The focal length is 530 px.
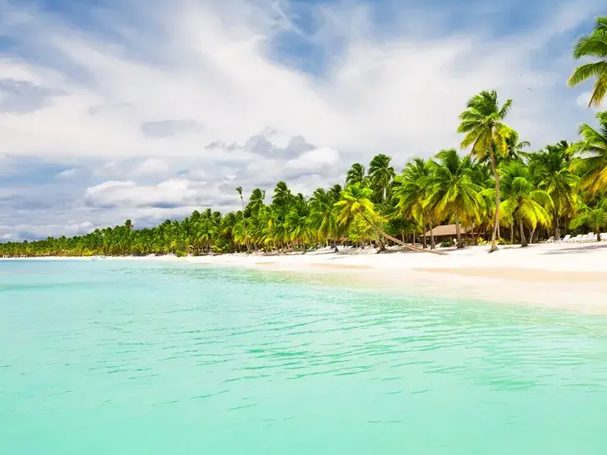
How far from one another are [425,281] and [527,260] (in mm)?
10135

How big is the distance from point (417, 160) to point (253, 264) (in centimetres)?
2195

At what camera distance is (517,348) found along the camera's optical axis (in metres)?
9.43

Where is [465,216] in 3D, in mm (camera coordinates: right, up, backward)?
(15036, 1001, -48697)

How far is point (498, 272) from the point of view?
28.0 meters

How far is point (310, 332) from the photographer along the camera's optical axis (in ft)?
40.4

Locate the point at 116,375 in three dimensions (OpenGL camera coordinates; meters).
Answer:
(-3.07, -2.44, -8.86)

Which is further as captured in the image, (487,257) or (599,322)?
(487,257)

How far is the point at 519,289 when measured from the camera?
1969cm

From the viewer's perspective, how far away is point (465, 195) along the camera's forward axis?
44.3 metres

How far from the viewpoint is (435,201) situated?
4676 centimetres

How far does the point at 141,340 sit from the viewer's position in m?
12.1

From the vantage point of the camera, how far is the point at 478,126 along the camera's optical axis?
39438 millimetres

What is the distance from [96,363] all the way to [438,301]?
10.9 m

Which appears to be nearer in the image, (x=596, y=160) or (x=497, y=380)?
(x=497, y=380)

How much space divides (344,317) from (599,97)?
2353 cm

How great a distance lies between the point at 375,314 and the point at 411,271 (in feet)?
64.6

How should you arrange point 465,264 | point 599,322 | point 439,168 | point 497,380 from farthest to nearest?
point 439,168, point 465,264, point 599,322, point 497,380

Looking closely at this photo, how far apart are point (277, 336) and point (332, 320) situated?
243 centimetres

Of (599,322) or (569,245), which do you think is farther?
(569,245)

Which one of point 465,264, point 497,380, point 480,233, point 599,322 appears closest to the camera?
point 497,380

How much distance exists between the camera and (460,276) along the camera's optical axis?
2754 centimetres

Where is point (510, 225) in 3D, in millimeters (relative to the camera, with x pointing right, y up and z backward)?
(22718, 181, -57526)
